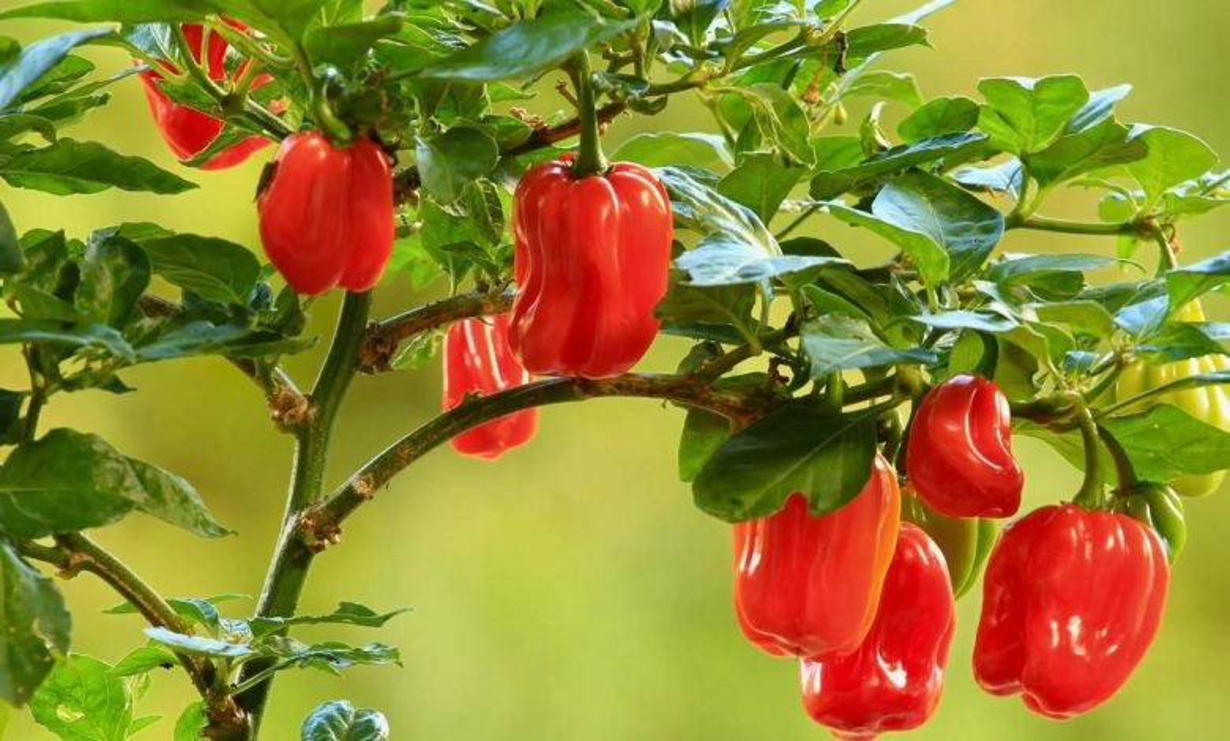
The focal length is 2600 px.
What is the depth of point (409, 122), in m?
0.61
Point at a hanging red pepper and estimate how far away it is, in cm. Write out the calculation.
Position in the image: (588, 268)
Opposite edges: (574, 376), (614, 164)
Span in the image = sqrt((614 - 574)^2 + (376 - 164)^2) = 216 px
Real span: about 5.0 cm
Distance from the camera = focal length * real span / span in the image = 2600 * 5.0 / 216 = 60.2 cm
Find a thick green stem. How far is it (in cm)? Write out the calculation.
Position in the image: (308, 483)
Opposite edges: (254, 729), (355, 294)
Span in the image = sqrt((355 - 254)^2 + (729 - 294)^2) = 447 px
Real span: about 11.6 cm
Distance from the camera = focal length * real span / span in the image = 2600 * 11.6 / 447 = 67.5 cm
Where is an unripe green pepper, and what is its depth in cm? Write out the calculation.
Position in the image: (953, 538)
Opposite edges: (902, 489), (981, 568)
Span in the image = sqrt((981 - 902)^2 + (568 - 489)^2) = 112 px
Real span: about 3.0 cm
Distance from the camera = focal length * real span / span in the image = 2600 * 3.0 / 112 = 69.6 cm
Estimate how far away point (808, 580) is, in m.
0.63
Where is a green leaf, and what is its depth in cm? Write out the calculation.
Position in the image: (527, 46)
Opposite edges: (421, 76), (636, 19)
Span in the image = sqrt((636 - 421)^2 + (76 - 19)^2) = 222 px
Real span: about 4.6 cm
Distance from the camera = focal length * real span / span in the image = 2600 * 4.6 / 222 = 53.9 cm
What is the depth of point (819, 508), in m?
0.61
